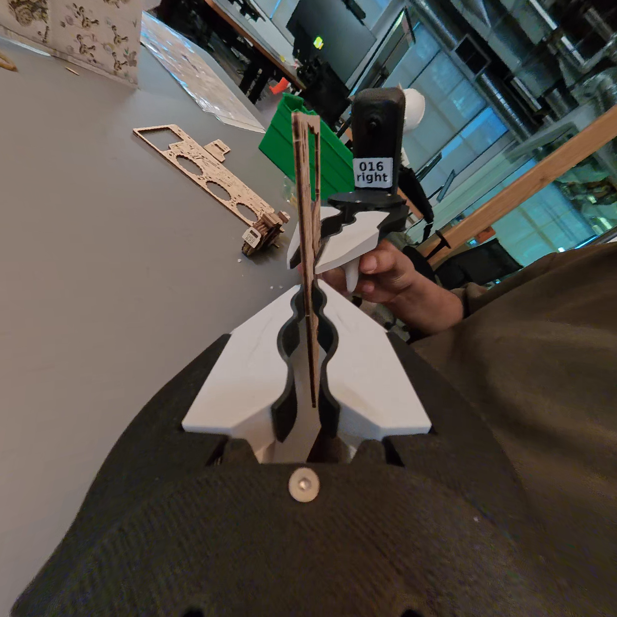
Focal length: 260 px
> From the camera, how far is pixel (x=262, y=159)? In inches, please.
19.6 in.
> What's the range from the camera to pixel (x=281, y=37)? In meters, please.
4.982 m.
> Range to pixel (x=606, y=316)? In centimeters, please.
21.8 cm.
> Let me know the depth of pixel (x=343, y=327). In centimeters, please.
9.8 cm.
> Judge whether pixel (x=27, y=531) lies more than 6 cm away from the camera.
Yes.
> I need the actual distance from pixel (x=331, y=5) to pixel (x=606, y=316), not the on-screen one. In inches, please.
274.8 in.
